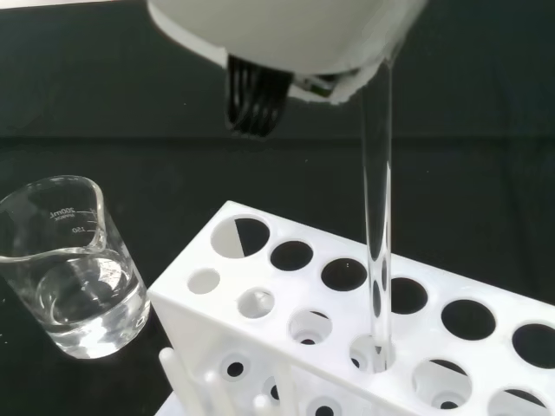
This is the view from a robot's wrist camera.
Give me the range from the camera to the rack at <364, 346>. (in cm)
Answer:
22.5 centimetres
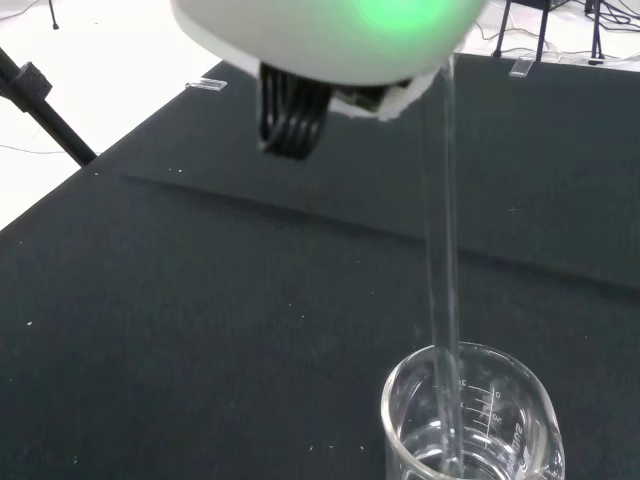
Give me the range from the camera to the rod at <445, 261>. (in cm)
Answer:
44.8 centimetres
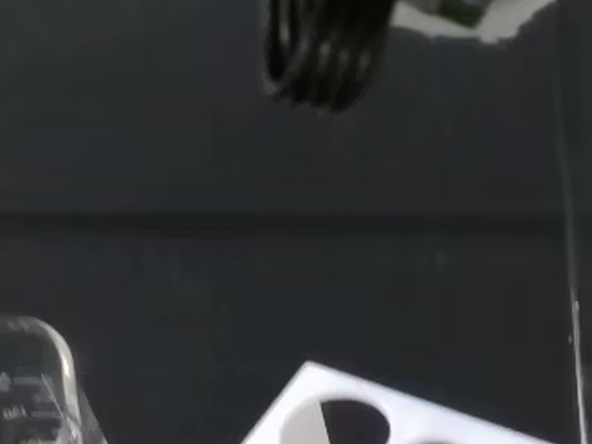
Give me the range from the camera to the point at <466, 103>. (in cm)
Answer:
57.9 centimetres
